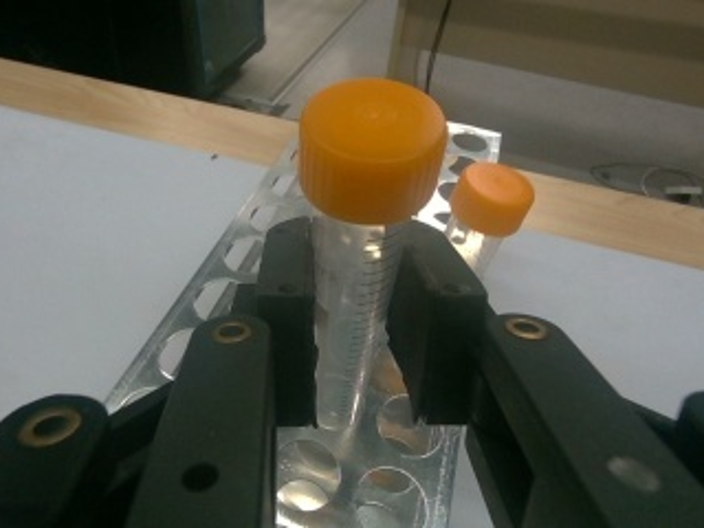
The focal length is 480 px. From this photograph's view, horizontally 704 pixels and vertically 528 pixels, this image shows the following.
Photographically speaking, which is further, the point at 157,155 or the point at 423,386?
the point at 157,155

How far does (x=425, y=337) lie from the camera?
0.080 metres

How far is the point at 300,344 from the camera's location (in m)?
0.078

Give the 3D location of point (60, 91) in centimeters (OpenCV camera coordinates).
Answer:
(-27.1, -16.1, 42.2)

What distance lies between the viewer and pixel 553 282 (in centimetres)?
29.0

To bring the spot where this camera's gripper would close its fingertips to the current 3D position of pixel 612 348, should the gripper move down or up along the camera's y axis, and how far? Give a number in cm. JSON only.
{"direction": "down", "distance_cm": 3.6}

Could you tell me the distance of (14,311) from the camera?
232 mm

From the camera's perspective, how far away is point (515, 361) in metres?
0.069

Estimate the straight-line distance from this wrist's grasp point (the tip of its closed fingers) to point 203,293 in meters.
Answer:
0.073

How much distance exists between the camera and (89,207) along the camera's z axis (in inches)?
11.46

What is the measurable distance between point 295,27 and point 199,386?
2.569 meters

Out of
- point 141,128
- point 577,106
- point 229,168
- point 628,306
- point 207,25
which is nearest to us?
point 628,306

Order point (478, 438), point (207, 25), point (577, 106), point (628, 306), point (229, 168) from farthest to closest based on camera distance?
point (577, 106) > point (207, 25) > point (229, 168) > point (628, 306) > point (478, 438)

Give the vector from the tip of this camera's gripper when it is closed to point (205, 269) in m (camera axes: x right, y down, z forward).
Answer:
(-0.054, -0.007, 0.059)

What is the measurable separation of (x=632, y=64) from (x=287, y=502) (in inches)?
56.67

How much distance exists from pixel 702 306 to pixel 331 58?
2.078 metres

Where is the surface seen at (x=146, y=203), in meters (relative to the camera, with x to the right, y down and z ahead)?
(-0.133, -0.039, 0.299)

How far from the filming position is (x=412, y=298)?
0.084 metres

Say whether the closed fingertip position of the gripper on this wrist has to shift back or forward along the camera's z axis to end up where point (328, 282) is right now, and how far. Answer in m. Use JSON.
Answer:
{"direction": "back", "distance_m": 0.033}

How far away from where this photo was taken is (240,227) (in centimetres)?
18.9

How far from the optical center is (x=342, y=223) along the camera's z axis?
0.210 ft

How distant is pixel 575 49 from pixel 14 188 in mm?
1338

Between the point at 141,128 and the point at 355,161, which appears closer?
the point at 355,161

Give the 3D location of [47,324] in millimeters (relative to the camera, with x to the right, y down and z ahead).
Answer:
(-154, 31, 229)

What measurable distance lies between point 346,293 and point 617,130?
2108 mm

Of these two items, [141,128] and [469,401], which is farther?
[141,128]

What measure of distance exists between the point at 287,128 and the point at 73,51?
4.086ft
